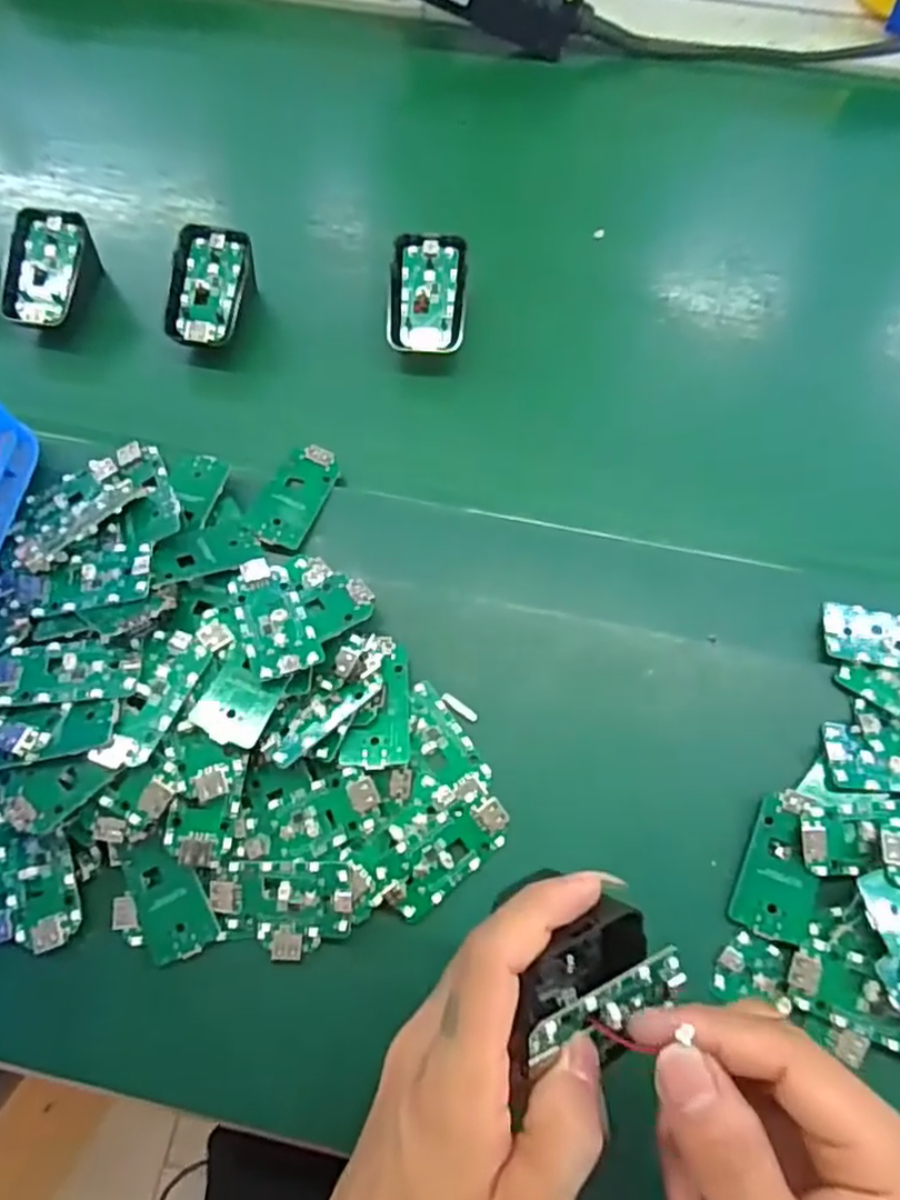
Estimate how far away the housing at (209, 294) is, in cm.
43.9
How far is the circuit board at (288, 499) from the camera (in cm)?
39.3
